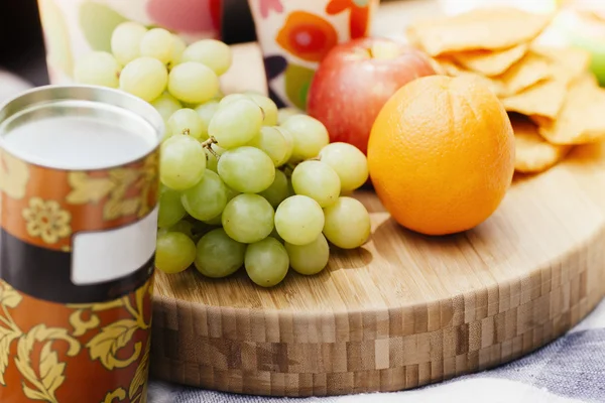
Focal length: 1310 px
5 cm: is the bunch of green grapes wider than that? Answer in JSON.
=> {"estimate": true}
Before I pick it up, is the green grape at (x=246, y=169) wider than 4 cm? Answer in JSON.
=> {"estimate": false}
Looking at the picture, what's the actual width of the orange fruit (cm)? Answer in JSON.
=> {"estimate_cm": 7.3}
